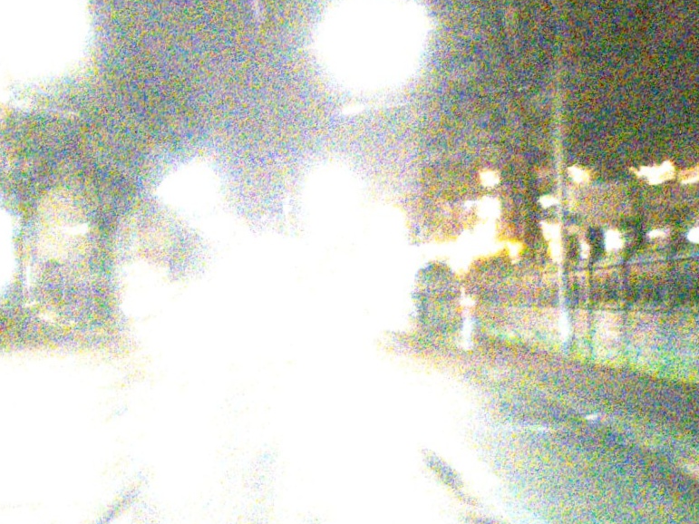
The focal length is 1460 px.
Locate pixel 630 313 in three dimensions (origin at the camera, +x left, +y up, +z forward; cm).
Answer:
(-564, -99, 2942)

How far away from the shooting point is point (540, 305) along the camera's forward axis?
4031 cm

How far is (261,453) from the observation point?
14296mm

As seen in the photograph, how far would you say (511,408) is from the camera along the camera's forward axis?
66.6 ft

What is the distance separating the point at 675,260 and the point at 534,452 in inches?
481

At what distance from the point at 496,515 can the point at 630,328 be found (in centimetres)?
1981

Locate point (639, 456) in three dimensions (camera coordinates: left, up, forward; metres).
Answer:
(-2.95, -1.88, 14.88)

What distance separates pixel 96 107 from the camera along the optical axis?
46609mm

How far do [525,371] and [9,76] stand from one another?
1797cm

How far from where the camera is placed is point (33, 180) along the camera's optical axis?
160 feet

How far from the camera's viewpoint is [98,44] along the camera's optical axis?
128 feet

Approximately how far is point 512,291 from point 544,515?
3561 cm

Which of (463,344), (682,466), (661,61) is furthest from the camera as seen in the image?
(463,344)

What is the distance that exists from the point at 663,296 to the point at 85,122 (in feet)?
95.0

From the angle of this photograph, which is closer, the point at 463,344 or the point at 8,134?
the point at 463,344

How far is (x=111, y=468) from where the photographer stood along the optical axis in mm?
13283

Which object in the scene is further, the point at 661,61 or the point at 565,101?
the point at 565,101

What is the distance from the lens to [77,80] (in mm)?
42040

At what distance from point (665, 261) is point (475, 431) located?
458 inches

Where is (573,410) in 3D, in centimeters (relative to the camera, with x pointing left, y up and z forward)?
(-309, -195, 2017)

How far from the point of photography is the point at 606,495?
11438 mm

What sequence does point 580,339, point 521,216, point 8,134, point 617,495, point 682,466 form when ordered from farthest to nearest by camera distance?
point 521,216 > point 8,134 > point 580,339 > point 682,466 > point 617,495

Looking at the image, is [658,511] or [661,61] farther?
[661,61]
